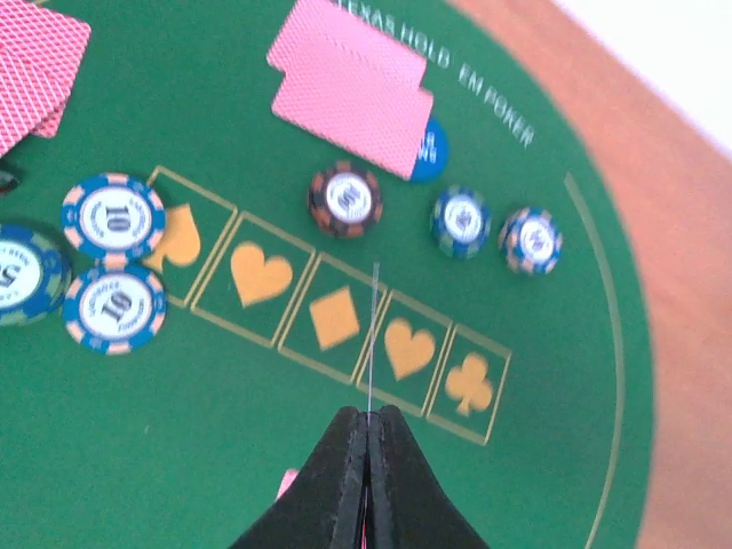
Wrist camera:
Estimate the distance between the camera and the spot at (496, 304). Use mm. Return JSON.
=> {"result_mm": 280}
Check if the spot at (394, 124) is closer to camera than the spot at (13, 190). Return JSON.
=> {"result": false}
Could you check if the spot at (690, 56) is closer to the camera than 890mm? Return JSON.
=> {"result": true}
Which is more close to camera, the spot at (64, 519) or the spot at (63, 61)? Return JSON.
=> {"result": "spot at (64, 519)"}
Kindly provide the distance between the spot at (64, 519) and the spot at (496, 304). Use mm. Return JSON.
=> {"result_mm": 239}
Calculate the distance from the spot at (458, 438) to the spot at (394, 124). Use mm. Return JSON.
=> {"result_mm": 188}
